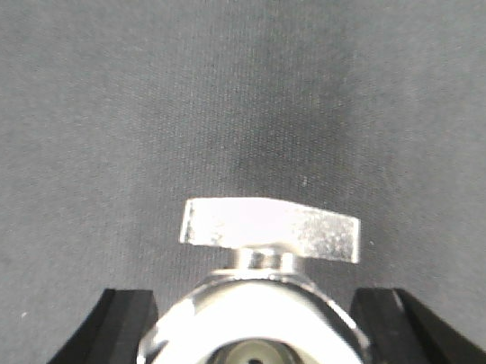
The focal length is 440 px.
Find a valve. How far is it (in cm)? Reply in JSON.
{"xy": [264, 310], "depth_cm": 9.2}
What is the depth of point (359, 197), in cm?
22.9
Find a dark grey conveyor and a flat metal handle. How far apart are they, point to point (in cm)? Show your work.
Dark grey conveyor: pixel (101, 135), depth ≈ 23.1 cm
Flat metal handle: pixel (269, 232), depth ≈ 11.5 cm
Offset in the image plane ≈ 9.3 cm
Depth offset = 23.1 - 11.5 = 11.6 cm
Distance = sqrt(offset in the image plane^2 + depth offset^2) = sqrt(9.3^2 + 11.6^2) = 14.9 cm
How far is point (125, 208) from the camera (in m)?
0.229
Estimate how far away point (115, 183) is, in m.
0.229
